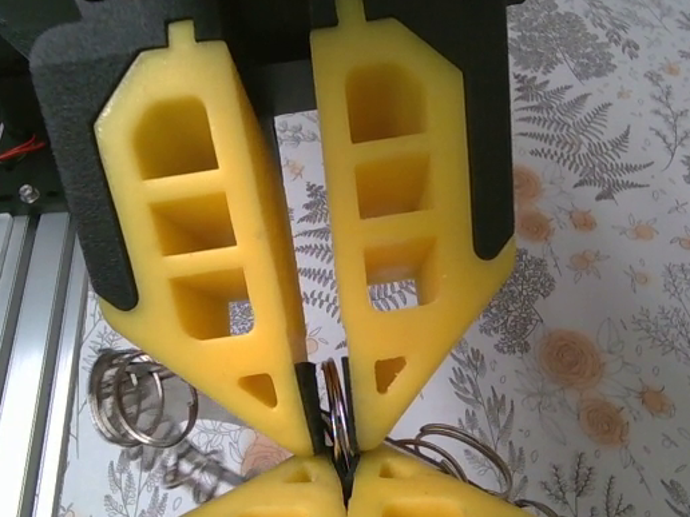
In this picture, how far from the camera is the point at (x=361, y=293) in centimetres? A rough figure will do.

8 centimetres

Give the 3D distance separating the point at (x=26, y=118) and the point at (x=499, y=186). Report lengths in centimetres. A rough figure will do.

42 centimetres

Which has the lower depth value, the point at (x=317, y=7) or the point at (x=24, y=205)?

the point at (x=317, y=7)

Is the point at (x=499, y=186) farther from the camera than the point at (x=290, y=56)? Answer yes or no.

no

